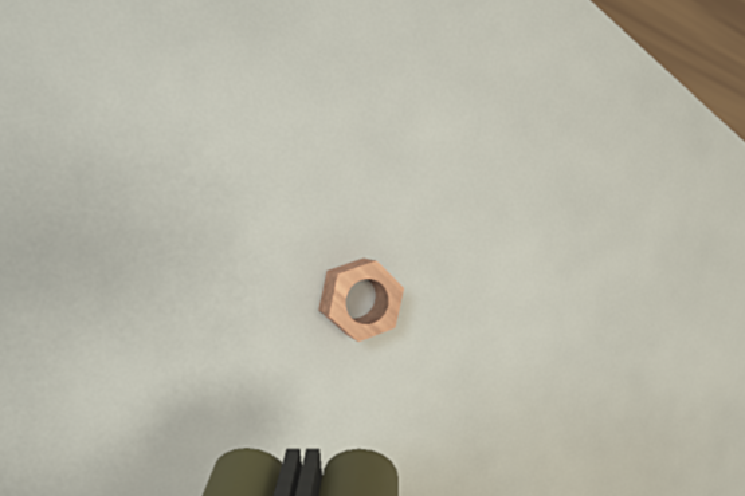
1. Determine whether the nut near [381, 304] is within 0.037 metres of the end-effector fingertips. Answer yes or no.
no
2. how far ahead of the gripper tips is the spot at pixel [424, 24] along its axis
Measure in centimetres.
10.6 centimetres
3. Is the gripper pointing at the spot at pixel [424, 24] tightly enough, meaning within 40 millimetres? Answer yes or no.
no
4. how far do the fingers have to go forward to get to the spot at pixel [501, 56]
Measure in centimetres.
11.4 centimetres
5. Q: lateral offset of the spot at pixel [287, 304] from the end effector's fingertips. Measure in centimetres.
left: 1.5 centimetres
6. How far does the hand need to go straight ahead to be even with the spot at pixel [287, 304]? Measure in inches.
2.6 inches
